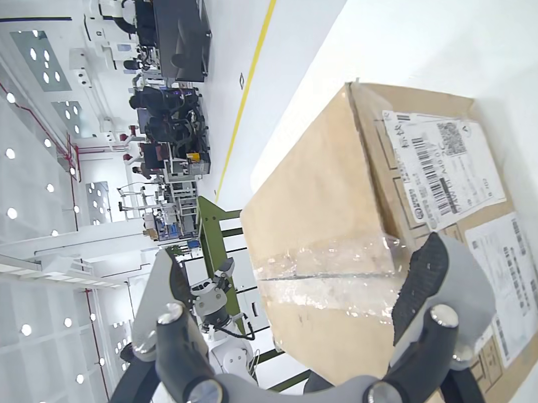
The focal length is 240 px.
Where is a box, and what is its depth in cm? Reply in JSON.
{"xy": [329, 226], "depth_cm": 18.3}
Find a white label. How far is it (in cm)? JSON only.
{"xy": [498, 245], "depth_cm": 17.5}
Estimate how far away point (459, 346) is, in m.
0.070
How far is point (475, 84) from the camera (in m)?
0.212
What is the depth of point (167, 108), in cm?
368.8
